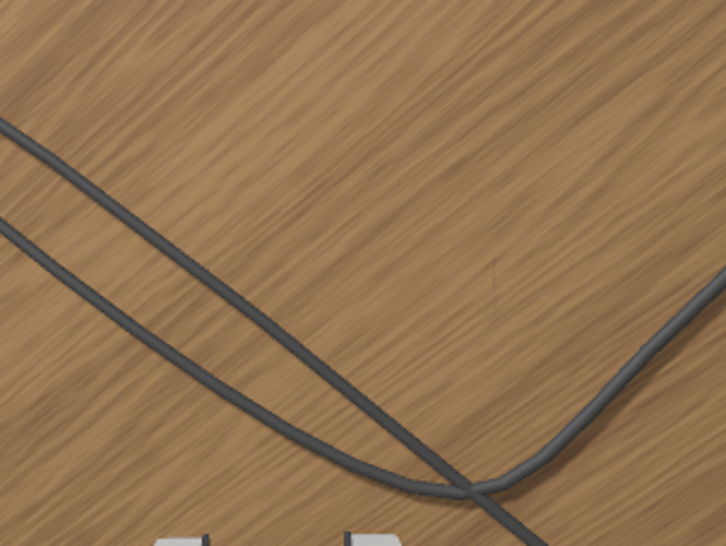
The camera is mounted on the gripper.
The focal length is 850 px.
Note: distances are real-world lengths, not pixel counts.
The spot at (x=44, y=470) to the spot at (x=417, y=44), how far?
14.1 centimetres
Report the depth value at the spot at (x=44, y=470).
21.4 centimetres
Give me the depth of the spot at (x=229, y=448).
21.0 centimetres
